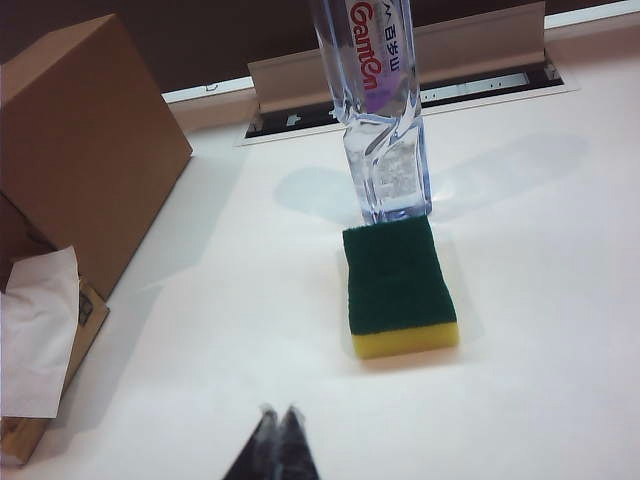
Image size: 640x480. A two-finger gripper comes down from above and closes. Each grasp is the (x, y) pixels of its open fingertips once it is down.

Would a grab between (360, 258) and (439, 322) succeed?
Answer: No

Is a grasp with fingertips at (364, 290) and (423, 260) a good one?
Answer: No

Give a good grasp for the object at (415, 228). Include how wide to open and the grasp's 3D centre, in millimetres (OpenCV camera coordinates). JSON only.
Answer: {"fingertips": [[339, 299], [455, 278]], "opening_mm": 87, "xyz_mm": [53, 38, 339]}

